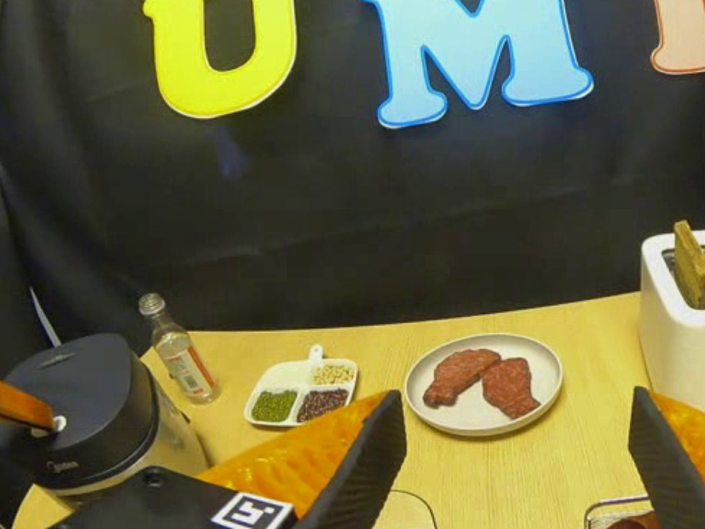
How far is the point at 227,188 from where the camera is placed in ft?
2.594

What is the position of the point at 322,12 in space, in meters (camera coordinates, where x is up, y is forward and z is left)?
(0.445, 0.644, 0.083)

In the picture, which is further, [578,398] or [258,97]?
[258,97]

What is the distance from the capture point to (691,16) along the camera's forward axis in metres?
0.516

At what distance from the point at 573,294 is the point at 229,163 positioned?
0.663 m

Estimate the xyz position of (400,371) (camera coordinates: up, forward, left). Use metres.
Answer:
(-0.173, 0.647, -0.060)

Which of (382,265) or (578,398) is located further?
(382,265)

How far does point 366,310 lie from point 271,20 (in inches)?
23.13

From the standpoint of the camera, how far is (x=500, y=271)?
762 mm

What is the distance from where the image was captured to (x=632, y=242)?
2.290ft

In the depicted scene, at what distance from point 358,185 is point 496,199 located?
0.755 feet

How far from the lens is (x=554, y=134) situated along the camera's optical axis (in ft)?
2.149

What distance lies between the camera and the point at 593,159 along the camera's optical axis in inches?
25.84

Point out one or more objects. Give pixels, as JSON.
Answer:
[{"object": "cooker", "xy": [77, 414]}]

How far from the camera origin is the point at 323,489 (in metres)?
0.095

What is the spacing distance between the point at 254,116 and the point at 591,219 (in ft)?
2.000

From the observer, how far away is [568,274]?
2.434 ft
